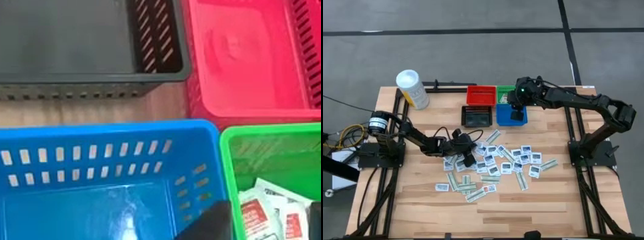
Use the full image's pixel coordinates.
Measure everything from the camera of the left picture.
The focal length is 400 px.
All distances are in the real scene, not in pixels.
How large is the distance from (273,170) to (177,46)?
0.10m

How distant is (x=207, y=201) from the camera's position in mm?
192

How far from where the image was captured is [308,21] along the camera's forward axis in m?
0.28

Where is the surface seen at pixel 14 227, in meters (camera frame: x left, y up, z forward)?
(0.071, -0.053, 0.207)

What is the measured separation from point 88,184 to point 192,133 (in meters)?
0.07

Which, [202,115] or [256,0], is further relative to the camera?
[256,0]

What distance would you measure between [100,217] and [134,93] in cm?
7.1

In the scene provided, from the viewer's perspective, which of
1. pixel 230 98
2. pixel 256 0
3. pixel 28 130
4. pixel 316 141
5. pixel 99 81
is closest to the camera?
pixel 28 130

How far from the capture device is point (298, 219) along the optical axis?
233 mm

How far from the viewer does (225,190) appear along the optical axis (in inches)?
7.03

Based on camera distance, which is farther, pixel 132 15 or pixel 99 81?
pixel 132 15

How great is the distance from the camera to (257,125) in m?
0.19

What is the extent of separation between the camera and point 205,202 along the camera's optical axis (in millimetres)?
193

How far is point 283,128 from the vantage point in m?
0.20

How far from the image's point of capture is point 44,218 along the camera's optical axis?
0.21 meters

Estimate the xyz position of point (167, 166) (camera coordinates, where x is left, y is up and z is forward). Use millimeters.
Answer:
(-5, -25, 219)

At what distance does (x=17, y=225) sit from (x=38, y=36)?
0.357 ft
